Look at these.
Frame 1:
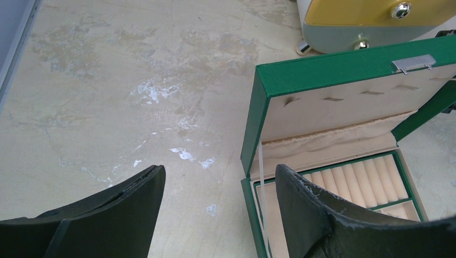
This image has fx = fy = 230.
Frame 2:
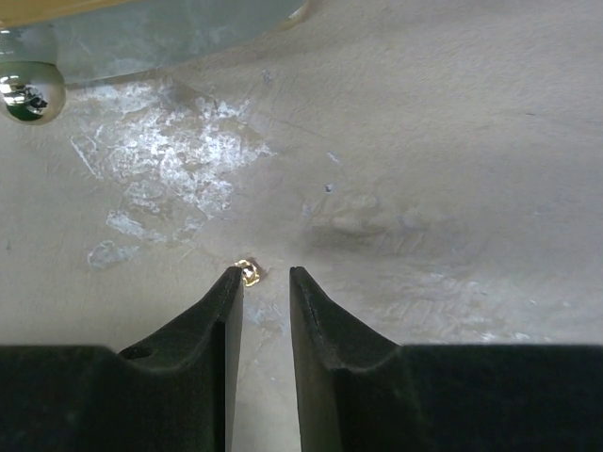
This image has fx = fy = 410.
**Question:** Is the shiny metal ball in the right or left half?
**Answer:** left

